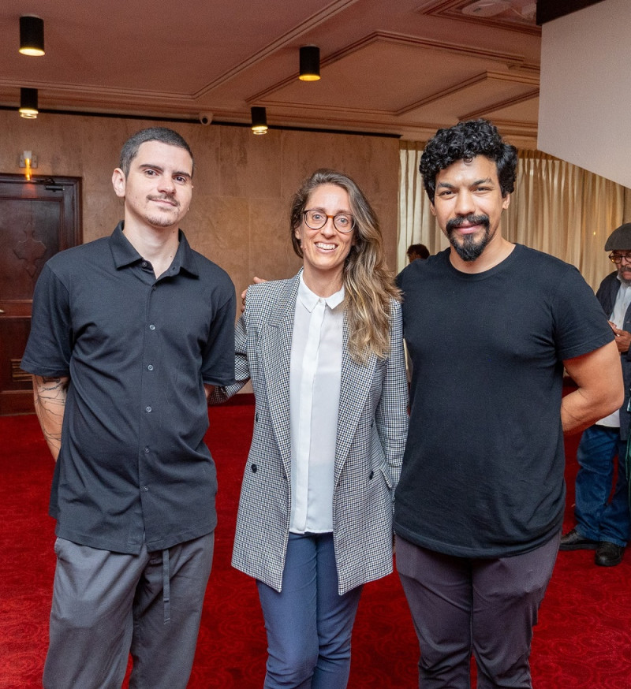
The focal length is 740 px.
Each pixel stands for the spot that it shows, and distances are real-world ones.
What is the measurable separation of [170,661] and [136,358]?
2.92 feet

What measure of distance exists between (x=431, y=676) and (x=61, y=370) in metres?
1.35

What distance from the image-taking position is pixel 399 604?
3639 mm

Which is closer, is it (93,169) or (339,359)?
(339,359)

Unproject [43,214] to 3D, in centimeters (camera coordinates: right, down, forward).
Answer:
(-317, -152, 862)

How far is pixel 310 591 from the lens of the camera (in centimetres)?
219

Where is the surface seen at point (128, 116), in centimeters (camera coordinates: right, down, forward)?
(-222, -271, 876)

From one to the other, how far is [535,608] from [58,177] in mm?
7991

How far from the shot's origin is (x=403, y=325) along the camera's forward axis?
2.20m

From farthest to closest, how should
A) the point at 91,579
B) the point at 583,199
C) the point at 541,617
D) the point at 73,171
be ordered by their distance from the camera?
the point at 583,199
the point at 73,171
the point at 541,617
the point at 91,579

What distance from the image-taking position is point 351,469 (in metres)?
2.15

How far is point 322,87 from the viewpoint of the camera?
781 cm

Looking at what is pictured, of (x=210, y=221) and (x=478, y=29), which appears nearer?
(x=478, y=29)

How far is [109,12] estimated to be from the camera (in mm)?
5484

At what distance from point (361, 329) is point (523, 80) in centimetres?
610

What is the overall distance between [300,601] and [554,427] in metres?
0.88

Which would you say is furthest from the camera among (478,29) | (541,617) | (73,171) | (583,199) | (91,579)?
(583,199)

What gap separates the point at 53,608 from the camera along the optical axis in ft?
6.48

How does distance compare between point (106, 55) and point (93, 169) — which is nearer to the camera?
point (106, 55)

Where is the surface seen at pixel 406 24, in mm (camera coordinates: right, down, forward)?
(715, -2509, 5785)

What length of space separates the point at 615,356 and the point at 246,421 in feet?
20.8

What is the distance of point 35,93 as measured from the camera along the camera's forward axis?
753 centimetres

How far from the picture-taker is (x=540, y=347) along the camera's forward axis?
6.23 feet
